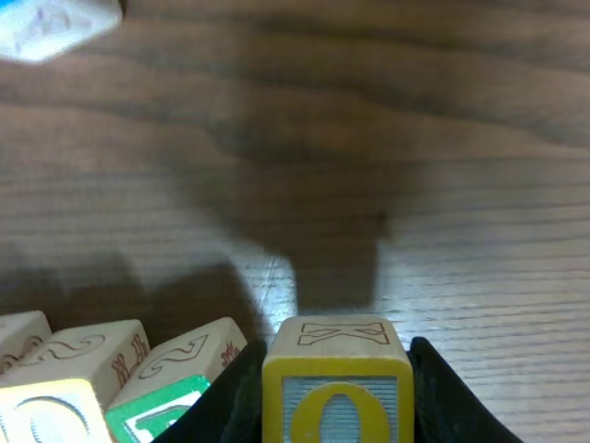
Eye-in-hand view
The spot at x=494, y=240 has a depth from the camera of 0.117 m.
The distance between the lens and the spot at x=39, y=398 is 0.105 m.
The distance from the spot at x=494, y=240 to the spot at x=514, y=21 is 0.062 m.
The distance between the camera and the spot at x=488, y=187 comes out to 0.113 m.
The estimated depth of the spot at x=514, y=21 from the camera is 0.102 m.
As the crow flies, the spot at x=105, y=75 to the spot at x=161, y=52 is 0.017 m.
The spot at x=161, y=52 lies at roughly 0.111 m from the camera.
